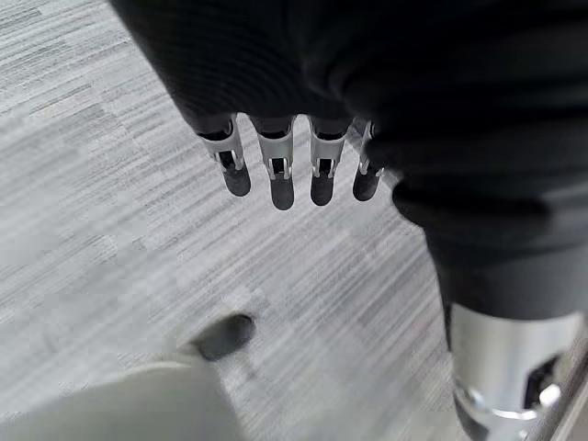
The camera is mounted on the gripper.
[request] closer one? the point at (x=220, y=83) / the point at (x=57, y=266)
A) the point at (x=57, y=266) B) the point at (x=220, y=83)
[reply] B
[request] which of the point at (x=217, y=321) and the point at (x=407, y=178) does the camera see from farther away
A) the point at (x=217, y=321) B) the point at (x=407, y=178)
[reply] A
[request] Give the 3D distance separating the point at (x=407, y=178) and the point at (x=480, y=273).
A) 0.017 m B) 0.027 m C) 0.043 m
[reply] B
[request] How far away from the viewer does the point at (x=199, y=241) sit?
A) 2.294 m B) 0.560 m C) 4.645 m D) 1.133 m
[reply] B
[request] Let me know the depth of the point at (x=294, y=396).
A) 0.513 m B) 2.614 m C) 0.883 m D) 1.520 m
[reply] A
[request] distance from the point at (x=294, y=396) to the point at (x=199, y=241)?
A) 0.708 m B) 0.335 m C) 0.159 m
[reply] B
